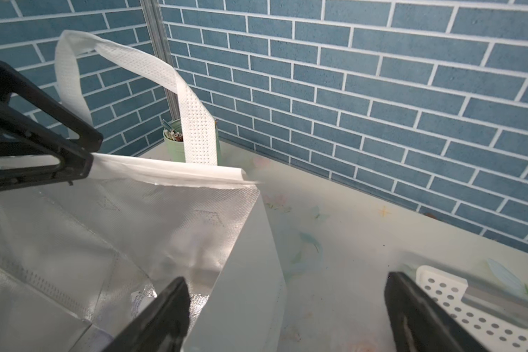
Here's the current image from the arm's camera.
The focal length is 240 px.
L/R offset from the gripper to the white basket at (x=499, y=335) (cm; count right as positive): 29.7
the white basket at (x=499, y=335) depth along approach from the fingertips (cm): 12.5
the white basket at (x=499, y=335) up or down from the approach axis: down
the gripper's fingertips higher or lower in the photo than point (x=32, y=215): lower
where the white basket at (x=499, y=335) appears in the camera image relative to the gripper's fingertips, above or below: below
